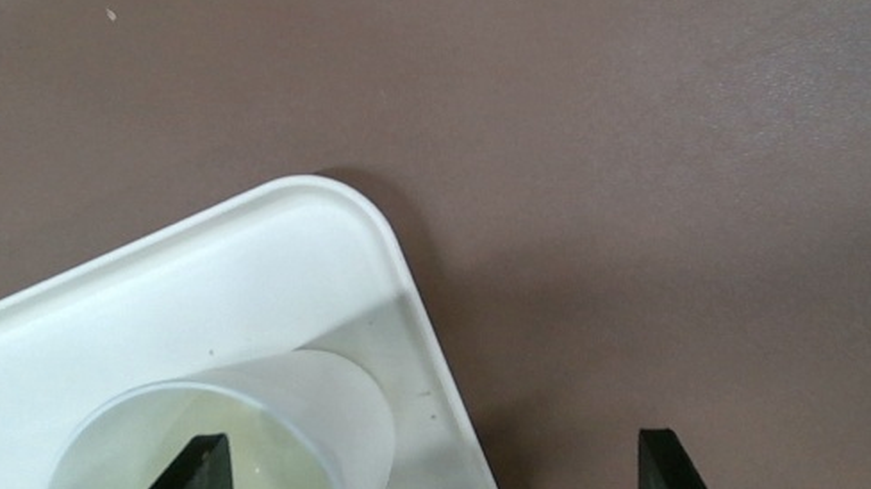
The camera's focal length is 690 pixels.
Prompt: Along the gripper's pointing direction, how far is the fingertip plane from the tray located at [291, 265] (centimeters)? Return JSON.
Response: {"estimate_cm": 7.7}

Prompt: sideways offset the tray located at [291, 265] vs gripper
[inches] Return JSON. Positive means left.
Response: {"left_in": 2.1}

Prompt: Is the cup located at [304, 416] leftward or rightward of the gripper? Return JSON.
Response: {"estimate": "left"}

